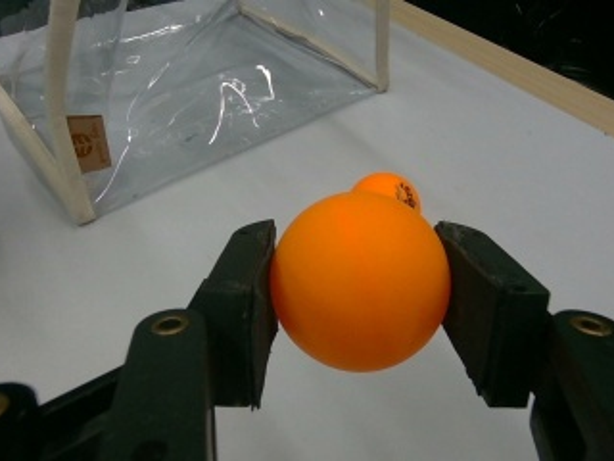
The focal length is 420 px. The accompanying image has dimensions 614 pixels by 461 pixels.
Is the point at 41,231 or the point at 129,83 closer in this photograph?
the point at 41,231

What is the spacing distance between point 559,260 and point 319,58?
0.869 feet

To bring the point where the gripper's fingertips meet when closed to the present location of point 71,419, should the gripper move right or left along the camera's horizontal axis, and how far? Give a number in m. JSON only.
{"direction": "left", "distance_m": 0.048}

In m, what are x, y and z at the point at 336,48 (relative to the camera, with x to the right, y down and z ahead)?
(0.028, -0.167, 0.382)

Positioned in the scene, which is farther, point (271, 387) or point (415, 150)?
point (415, 150)

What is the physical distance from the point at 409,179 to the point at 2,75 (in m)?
0.334

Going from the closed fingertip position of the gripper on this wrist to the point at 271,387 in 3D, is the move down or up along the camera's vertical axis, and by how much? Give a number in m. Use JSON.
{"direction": "down", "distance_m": 0.061}

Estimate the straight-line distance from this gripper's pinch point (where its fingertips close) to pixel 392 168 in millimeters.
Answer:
178

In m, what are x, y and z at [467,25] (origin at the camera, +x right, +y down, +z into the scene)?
(0.579, -0.739, 1.478)

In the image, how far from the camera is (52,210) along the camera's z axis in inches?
9.76

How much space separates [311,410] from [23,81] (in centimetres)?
34.2

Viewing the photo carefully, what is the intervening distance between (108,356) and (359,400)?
113 mm

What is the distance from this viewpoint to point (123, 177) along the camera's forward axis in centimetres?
26.7

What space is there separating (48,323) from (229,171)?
131mm

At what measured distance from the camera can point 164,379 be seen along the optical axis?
56mm

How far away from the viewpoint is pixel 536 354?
70 millimetres

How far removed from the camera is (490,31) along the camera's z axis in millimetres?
1449

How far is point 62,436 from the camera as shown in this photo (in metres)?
0.062

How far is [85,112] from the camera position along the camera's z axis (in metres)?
0.225

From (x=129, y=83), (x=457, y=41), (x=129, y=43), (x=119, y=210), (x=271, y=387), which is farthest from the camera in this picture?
(x=457, y=41)

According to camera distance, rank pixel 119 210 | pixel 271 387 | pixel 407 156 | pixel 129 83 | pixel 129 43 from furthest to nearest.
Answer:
pixel 129 43
pixel 129 83
pixel 407 156
pixel 119 210
pixel 271 387

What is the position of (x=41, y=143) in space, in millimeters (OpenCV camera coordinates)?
(-172, -57, 275)

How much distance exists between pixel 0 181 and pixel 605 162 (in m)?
0.401

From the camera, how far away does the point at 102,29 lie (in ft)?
1.312

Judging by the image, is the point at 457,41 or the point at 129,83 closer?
the point at 129,83

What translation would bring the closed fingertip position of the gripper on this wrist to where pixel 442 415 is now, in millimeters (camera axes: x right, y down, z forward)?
(44, 71, 60)

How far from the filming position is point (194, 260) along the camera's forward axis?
225 millimetres
